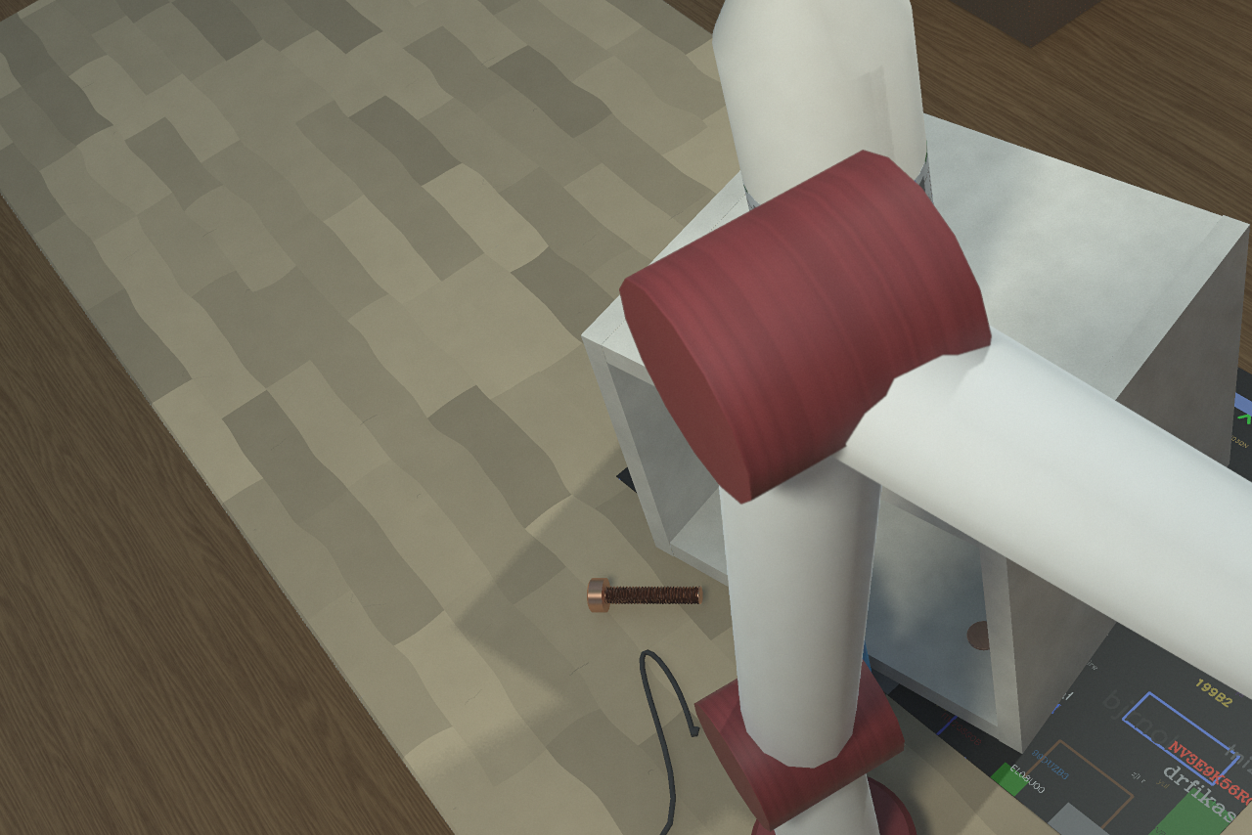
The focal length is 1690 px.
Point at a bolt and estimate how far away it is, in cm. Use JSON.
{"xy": [637, 594], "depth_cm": 110.2}
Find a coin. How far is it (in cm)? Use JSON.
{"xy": [978, 636], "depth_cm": 102.5}
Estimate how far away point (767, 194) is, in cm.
77.8
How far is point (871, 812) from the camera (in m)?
0.898
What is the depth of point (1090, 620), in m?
0.987
